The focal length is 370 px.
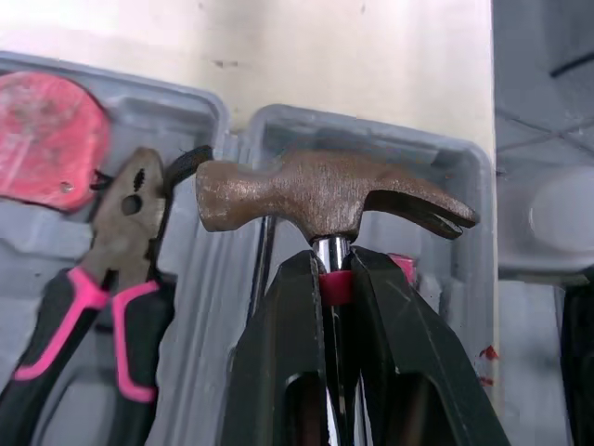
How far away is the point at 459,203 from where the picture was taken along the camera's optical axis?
0.099 metres

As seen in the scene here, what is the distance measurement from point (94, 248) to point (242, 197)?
8.4cm

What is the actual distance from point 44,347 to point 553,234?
32.1 centimetres

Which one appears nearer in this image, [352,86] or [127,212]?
[127,212]

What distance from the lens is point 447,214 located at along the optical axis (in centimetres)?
9.8

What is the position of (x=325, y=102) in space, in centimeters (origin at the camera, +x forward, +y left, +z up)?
(19.1, -1.1, 6.5)

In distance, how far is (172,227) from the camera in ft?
0.496

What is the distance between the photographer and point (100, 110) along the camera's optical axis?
163 millimetres

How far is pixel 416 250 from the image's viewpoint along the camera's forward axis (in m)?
0.164

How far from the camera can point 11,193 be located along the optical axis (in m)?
0.147

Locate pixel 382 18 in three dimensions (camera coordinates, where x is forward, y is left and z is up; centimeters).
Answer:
(21.0, -4.6, 12.1)

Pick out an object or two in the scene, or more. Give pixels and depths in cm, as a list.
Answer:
- red tape measure (47, 136): 15.5 cm

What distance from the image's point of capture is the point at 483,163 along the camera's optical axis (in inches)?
6.86

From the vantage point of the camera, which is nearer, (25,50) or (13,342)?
(13,342)

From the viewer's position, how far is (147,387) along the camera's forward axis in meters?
0.136

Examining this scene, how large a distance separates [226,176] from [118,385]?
9.5 centimetres

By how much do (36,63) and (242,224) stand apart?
0.459 ft

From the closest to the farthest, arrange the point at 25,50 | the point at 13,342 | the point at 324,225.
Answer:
1. the point at 324,225
2. the point at 13,342
3. the point at 25,50
